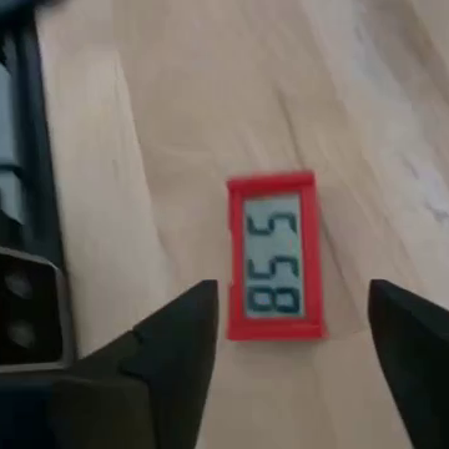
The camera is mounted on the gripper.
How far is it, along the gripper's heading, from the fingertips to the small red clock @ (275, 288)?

2.6 cm

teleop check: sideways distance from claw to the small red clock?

Left by 0.3 cm

